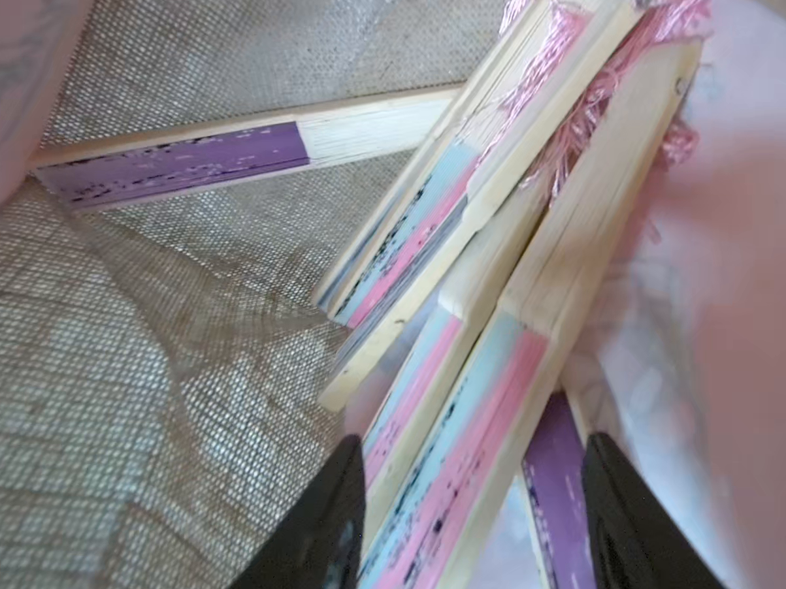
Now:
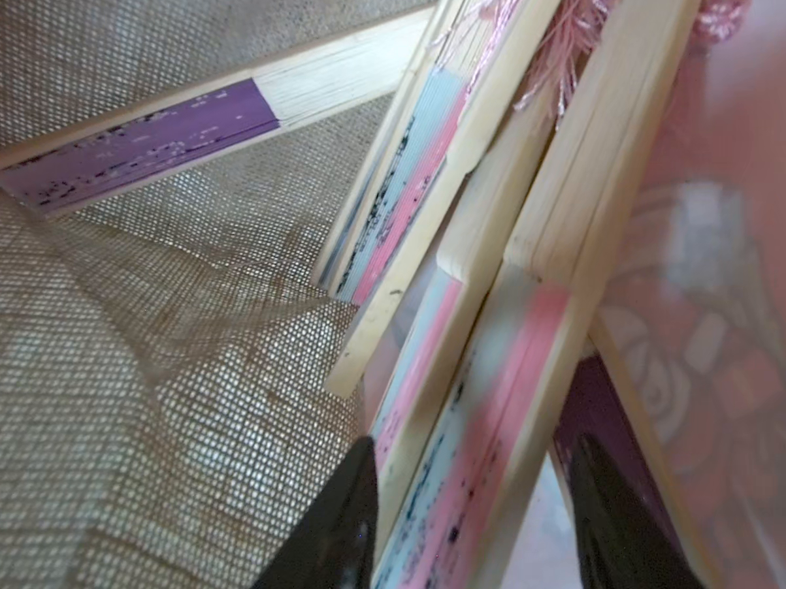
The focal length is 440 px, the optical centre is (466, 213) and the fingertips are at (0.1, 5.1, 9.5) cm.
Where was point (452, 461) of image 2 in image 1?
[440, 466]
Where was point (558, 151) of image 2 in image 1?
[550, 225]
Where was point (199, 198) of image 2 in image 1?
[218, 213]
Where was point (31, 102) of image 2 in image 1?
[91, 111]
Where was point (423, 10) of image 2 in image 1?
[449, 89]
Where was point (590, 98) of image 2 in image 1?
[578, 188]
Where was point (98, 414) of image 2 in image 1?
[133, 402]
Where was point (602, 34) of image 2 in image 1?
[591, 140]
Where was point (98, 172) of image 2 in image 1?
[135, 180]
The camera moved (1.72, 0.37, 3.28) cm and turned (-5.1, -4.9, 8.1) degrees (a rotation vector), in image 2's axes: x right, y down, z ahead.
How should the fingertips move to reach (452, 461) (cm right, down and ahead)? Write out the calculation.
Match in image 1: (440, 466)
Lens distortion: small
Without the rotation = (440, 466) rotated by (5.1, 4.9, -8.1) degrees = (510, 415)
Shift in x = 510 − 452 = 58 px
Pixels from centre = 510 − 466 = 44 px
Depth = (focal length × move right − pixels from centre × move ahead) / shift = (440 × 1.72 − 44 × 3.28) / 58 = (756.8 − 144.32) / 58 = 612.48 / 58 = 10.6 cm
Right of the camera ≈ -0.3 cm
Down from the camera ≈ 5.6 cm
From the fingertips = (right, down, depth) − fingertips = (-0.3, 5.6, 10.6) − (0.1, 5.1, 9.5) = (-0.4, 0.5, 1.1) cm
Between the fingers? maybe
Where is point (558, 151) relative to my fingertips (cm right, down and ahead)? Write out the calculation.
Match in image 1: (550, 225)
Lens distortion: small
Without the rotation = (550, 225) rotated by (5.1, 4.9, -8.1) degrees = (588, 171)
Shift in x = 588 − 558 = 30 px
Pixels from centre = 588 − 466 = 122 px
Depth = (focal length × move right − pixels from centre × move ahead) / shift = (440 × 1.72 − 122 × 3.28) / 30 = (756.8 − 400.16) / 30 = 356.64 / 30 = 11.9 cm
Right of the camera = (x − centre x) × depth / focal length = (558 − 466) × 11.9 / 440 = 2.5 cm
Down from the camera = (y − centre y) × depth / focal length = (151 − 213) × 11.9 / 440 = -1.7 cm
From the fingertips = (right, down, depth) − fingertips = (2.5, -1.7, 11.9) − (0.1, 5.1, 9.5) = (2.4, -6.8, 2.4) cm
Between the fingers? no
